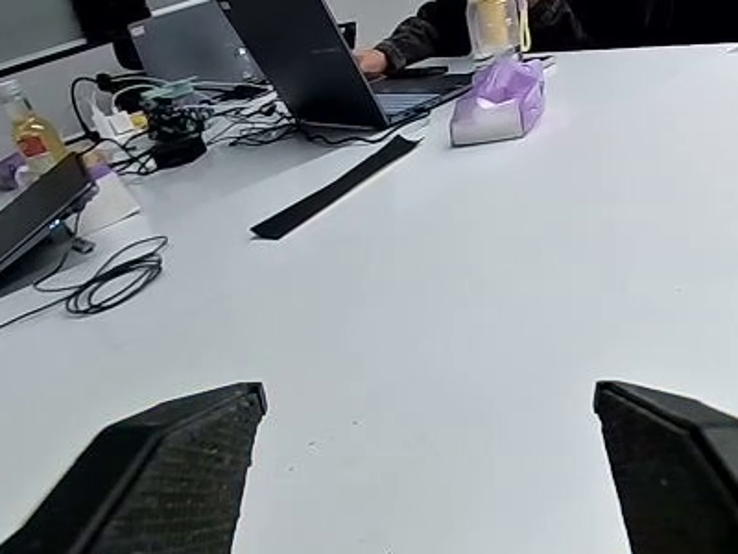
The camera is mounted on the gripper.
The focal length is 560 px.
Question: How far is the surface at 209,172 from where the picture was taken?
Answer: 94.6 cm

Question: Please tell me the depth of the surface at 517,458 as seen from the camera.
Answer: 25.8 cm

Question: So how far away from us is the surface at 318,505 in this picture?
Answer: 26.9 cm

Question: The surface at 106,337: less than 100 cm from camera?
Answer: Yes

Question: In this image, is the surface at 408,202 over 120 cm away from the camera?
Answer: No

